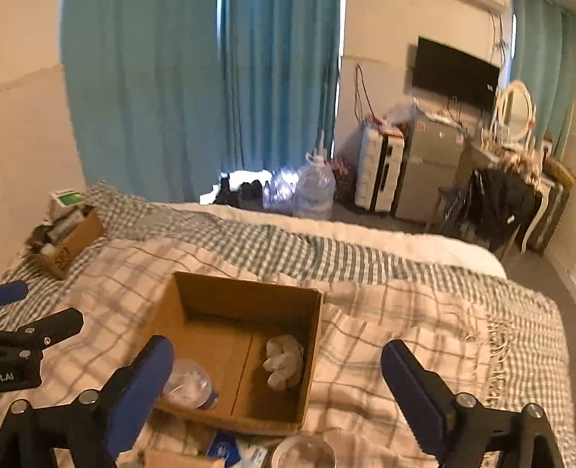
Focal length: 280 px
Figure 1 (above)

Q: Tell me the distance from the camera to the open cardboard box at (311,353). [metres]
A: It's roughly 0.33 meters from the lens.
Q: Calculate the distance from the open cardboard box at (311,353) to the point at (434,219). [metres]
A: approx 1.65 meters
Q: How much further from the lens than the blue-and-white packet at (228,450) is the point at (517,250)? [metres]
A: Just about 1.55 meters.
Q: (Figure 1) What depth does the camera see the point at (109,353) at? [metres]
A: Roughly 0.33 meters.
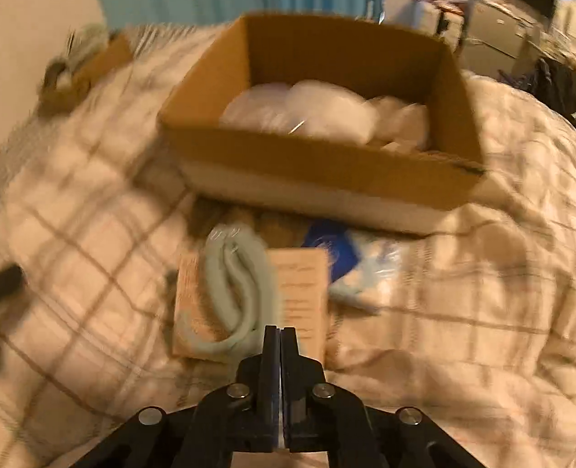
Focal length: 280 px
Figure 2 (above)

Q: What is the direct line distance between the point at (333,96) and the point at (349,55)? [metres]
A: Roughly 0.10 meters in a straight line.
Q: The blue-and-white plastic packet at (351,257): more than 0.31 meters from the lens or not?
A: nope
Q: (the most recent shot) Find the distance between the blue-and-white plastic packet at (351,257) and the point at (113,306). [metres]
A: I get 0.18 meters.
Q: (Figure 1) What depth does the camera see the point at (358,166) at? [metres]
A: Depth: 1.96 meters.
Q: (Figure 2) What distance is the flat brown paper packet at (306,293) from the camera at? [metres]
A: That's 0.15 meters.
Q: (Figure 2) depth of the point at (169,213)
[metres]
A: About 0.23 meters from the camera.
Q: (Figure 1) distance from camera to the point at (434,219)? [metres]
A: 1.67 meters.
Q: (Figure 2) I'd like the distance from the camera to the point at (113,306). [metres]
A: 0.17 meters from the camera.
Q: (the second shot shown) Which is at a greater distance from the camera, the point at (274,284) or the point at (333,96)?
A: That would be the point at (333,96).
